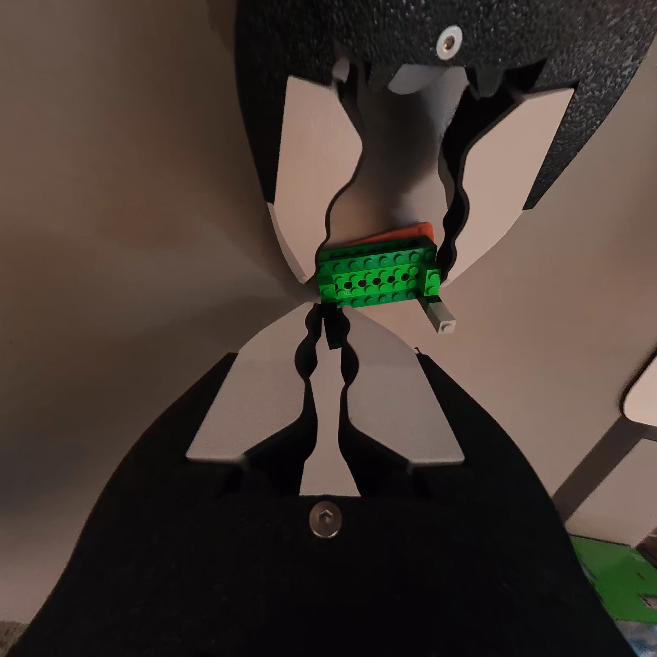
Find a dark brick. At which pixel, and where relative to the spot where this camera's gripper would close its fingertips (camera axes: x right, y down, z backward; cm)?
(330, 327), offset (0.1, 0.9, 0.2)

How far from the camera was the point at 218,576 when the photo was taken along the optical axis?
0.140 feet

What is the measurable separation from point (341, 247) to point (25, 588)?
378 millimetres

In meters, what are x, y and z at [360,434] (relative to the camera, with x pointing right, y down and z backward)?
(0.008, 0.026, -0.068)

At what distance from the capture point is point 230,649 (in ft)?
0.120

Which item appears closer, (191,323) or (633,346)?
(191,323)

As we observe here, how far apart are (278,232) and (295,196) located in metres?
0.021

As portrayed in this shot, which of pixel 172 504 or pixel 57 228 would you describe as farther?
pixel 57 228

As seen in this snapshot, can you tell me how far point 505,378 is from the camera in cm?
22.3

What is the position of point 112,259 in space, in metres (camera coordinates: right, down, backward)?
(-0.119, -0.038, -0.152)

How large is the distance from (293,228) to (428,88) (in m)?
0.111

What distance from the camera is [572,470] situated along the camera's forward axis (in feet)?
0.916

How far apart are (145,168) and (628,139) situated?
27.7cm

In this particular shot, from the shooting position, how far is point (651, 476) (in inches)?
11.89

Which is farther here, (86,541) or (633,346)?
(633,346)

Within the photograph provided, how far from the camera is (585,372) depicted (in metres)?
0.233

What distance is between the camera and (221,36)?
0.125m

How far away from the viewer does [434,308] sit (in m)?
0.143
